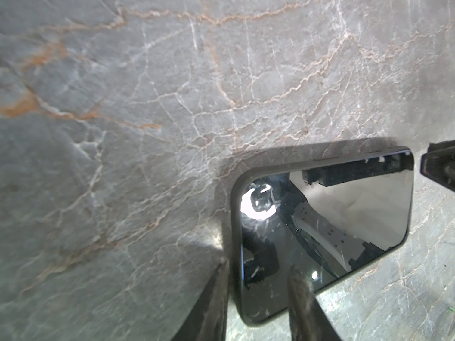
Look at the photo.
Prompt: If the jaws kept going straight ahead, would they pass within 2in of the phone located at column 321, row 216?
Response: Yes.

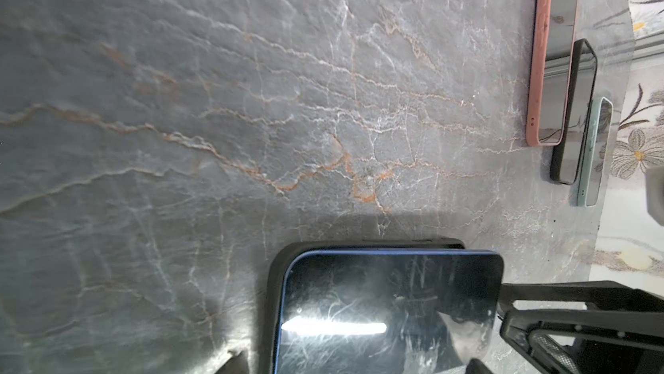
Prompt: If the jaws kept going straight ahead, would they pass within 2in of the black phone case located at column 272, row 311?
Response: Yes.

